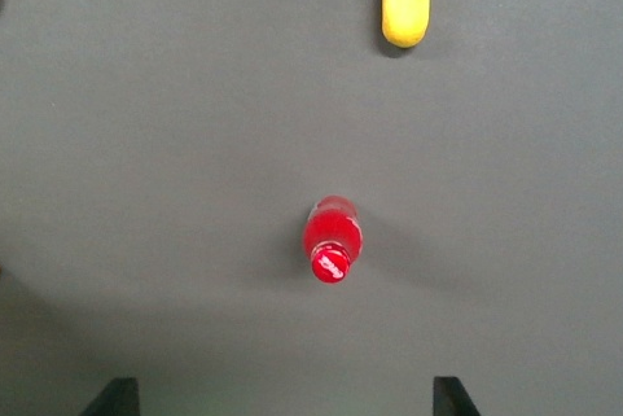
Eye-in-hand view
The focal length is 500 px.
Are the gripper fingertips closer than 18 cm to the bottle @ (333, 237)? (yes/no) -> no
